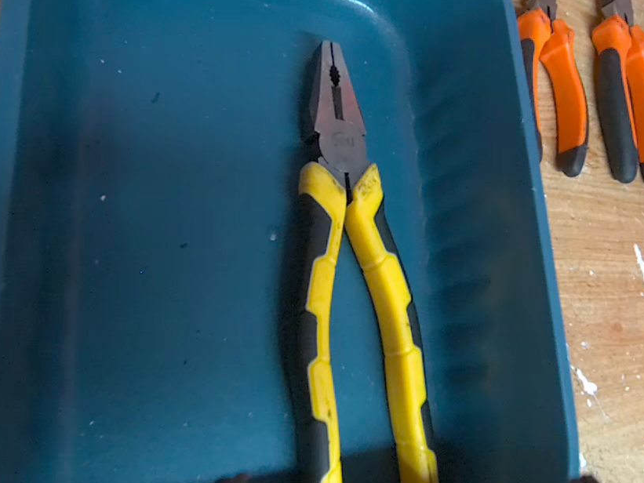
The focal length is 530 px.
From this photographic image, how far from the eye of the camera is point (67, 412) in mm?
172

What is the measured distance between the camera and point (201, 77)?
208 mm

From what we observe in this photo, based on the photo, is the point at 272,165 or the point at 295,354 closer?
the point at 295,354

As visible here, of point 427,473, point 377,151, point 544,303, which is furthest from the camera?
point 377,151

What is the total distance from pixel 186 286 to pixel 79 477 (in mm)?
59

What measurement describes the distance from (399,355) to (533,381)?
0.051m

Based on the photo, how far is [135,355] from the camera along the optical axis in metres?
0.182

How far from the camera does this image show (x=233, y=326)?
0.196 m

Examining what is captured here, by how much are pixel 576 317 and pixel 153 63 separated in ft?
0.768

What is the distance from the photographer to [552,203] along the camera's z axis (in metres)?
0.281

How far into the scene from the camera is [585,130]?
28.2 cm

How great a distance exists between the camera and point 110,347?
18.0 cm

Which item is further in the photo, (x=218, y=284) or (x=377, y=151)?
(x=377, y=151)

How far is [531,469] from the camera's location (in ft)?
0.606

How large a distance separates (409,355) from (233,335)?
68 mm

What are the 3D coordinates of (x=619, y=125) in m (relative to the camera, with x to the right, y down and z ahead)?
(0.188, -0.068, 0.305)

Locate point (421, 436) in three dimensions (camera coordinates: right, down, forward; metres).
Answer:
(0.040, 0.070, 0.207)

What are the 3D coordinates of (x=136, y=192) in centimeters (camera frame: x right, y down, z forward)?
(-6.2, -1.7, 19.1)

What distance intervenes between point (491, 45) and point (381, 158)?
0.065 m

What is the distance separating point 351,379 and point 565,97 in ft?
0.654

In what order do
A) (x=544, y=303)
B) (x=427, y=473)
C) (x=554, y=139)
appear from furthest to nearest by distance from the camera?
(x=554, y=139)
(x=427, y=473)
(x=544, y=303)

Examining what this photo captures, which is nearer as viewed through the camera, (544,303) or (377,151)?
(544,303)

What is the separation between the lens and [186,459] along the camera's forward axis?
183 millimetres
